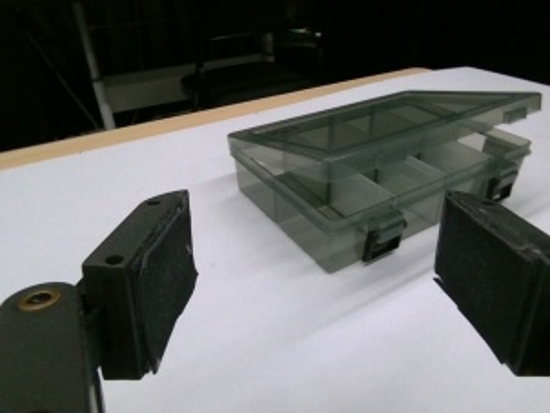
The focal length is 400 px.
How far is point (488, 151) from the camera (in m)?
0.331
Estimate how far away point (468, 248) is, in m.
0.091
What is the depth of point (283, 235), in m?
0.279
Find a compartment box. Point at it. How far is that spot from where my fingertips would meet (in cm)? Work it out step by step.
Where the fingertips would meet: pixel (324, 244), depth ~ 11.4 cm
Compartment box: pixel (332, 191), depth ~ 29.4 cm
Ahead = object depth - fingertip depth = 29.4 - 11.4 = 18.0 cm
Right of the fingertips ~ 2.1 cm
Down from the fingertips ~ -2.7 cm
Distance = sqrt(ahead**2 + right**2 + down**2) = sqrt(18.0**2 + 2.1**2 + (-2.7)**2) = 18.3 cm
